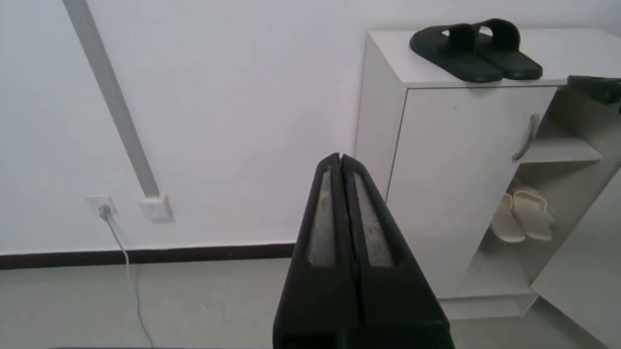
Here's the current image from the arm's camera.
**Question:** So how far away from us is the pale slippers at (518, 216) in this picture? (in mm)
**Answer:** It's 776mm away.

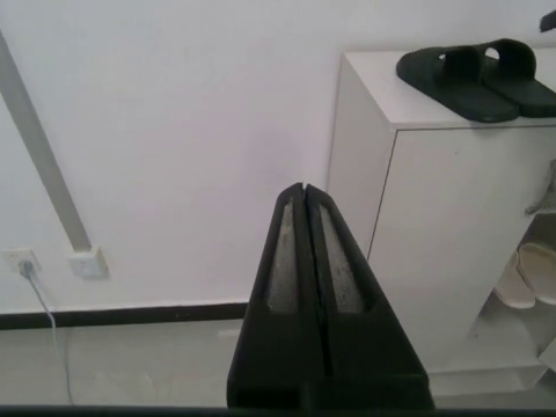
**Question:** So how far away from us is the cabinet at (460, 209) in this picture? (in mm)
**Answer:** It's 490mm away.

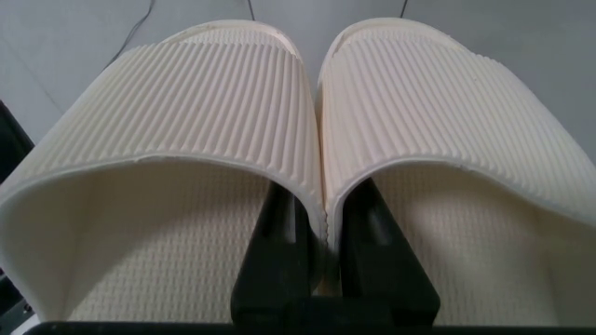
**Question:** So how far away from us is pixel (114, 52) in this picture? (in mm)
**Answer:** It's 959mm away.

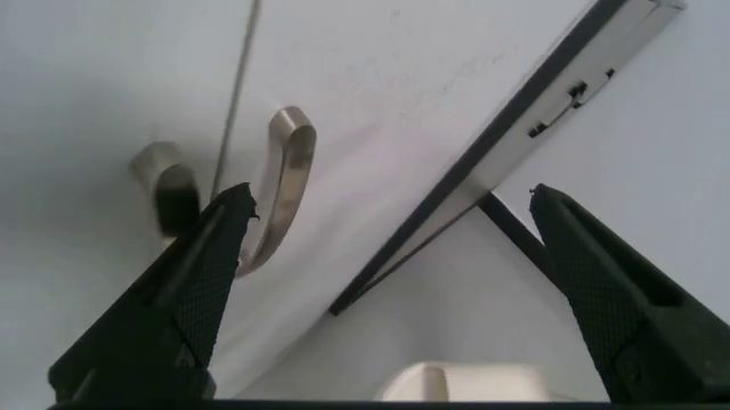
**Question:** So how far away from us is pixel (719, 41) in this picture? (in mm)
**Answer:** It's 706mm away.

